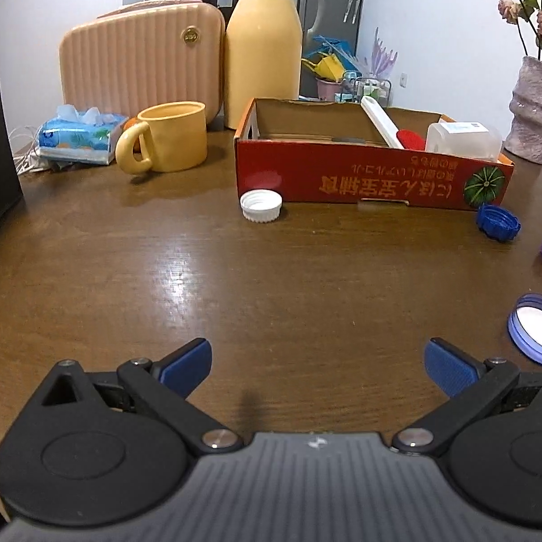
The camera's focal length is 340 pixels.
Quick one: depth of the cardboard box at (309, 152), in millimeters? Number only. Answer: 319
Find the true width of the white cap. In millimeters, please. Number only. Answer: 38
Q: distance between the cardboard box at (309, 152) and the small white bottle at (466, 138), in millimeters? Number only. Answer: 175
